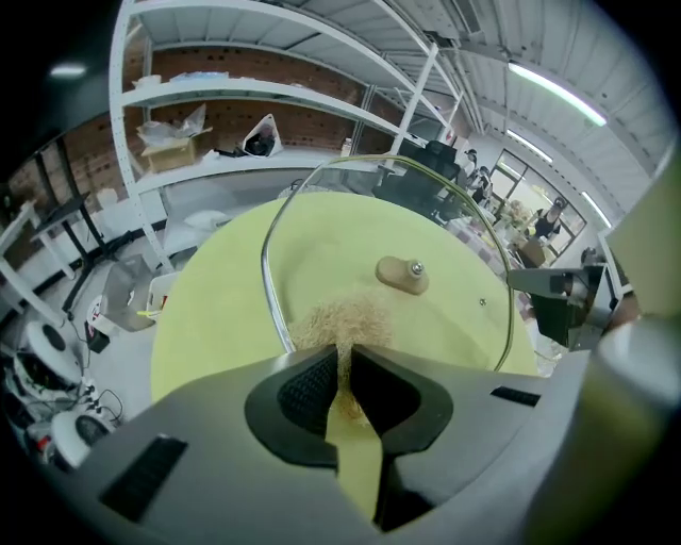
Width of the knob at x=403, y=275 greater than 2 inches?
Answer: No
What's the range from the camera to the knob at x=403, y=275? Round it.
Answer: 7 inches
